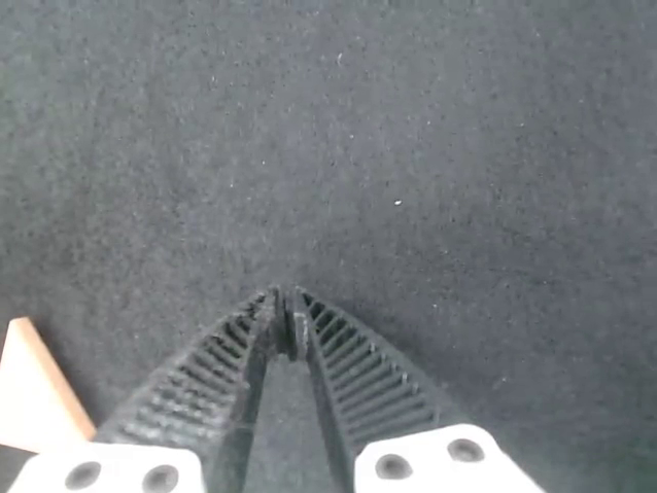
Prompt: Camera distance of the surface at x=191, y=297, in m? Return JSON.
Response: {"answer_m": 0.141}

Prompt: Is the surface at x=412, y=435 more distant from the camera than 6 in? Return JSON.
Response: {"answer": false}

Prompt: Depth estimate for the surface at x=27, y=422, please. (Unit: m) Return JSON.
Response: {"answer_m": 0.138}

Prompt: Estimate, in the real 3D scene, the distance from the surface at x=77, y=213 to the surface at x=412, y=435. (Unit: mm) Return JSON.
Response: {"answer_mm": 118}

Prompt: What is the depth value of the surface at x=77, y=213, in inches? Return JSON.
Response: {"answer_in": 5.6}

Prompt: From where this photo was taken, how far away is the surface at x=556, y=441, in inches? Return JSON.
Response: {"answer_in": 5.4}

